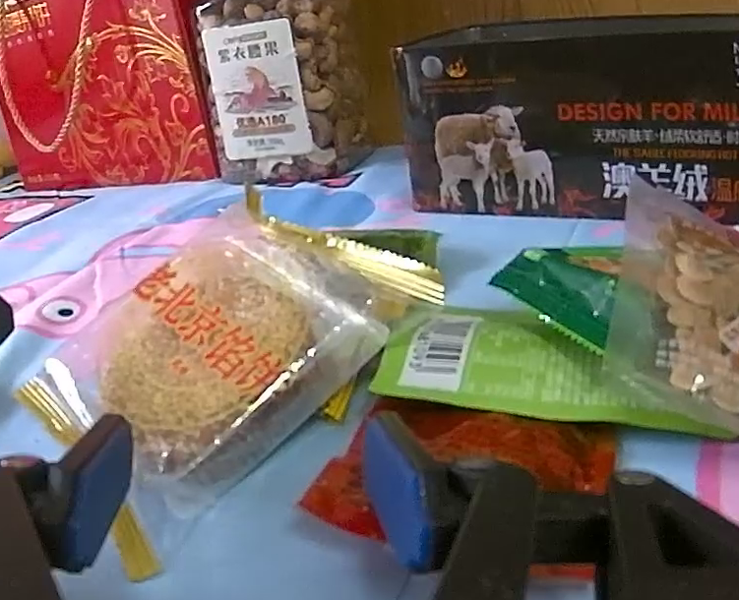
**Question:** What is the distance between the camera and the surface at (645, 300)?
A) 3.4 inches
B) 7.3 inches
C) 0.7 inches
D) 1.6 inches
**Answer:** B

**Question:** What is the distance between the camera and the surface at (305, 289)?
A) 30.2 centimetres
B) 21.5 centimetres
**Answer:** B

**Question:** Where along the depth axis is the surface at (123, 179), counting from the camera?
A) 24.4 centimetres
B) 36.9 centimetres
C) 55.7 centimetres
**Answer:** C

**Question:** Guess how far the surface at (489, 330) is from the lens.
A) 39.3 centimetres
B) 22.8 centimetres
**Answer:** B

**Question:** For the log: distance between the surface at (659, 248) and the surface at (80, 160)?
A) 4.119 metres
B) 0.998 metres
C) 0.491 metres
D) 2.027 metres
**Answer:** C

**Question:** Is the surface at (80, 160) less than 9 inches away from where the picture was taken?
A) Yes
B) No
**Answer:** B

